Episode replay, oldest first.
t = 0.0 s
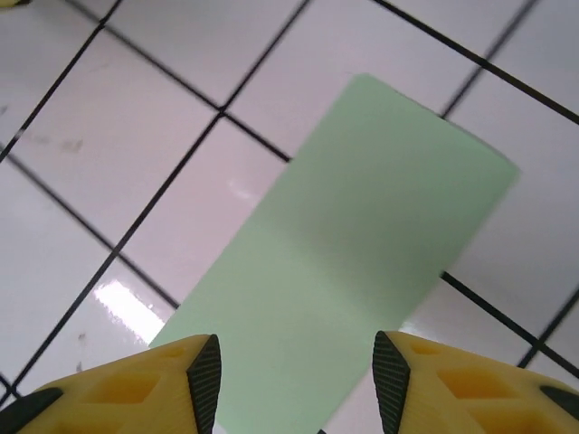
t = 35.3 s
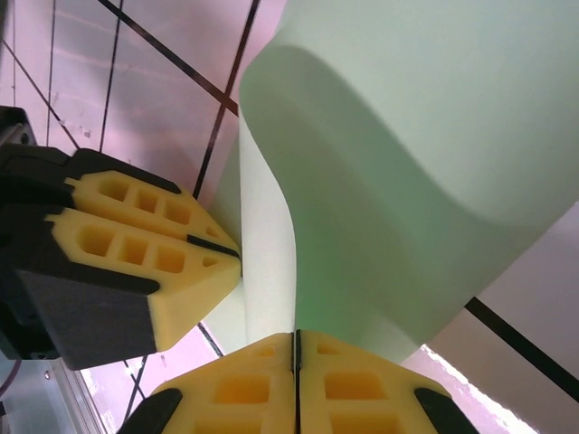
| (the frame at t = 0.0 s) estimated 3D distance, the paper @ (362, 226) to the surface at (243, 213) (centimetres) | 6 |
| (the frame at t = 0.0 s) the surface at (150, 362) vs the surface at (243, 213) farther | surface at (243, 213) |
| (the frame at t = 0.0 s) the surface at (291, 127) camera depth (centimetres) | 19 |
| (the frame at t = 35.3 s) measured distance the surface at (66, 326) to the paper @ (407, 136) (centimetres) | 12 |
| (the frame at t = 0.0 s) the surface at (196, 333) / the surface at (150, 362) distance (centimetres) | 12 |
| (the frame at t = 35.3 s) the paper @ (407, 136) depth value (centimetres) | 9 |
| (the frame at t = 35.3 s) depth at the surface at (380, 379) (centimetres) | 7 |
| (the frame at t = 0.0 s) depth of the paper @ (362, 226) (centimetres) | 18 |
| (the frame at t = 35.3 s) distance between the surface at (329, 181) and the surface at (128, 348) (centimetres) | 9 |
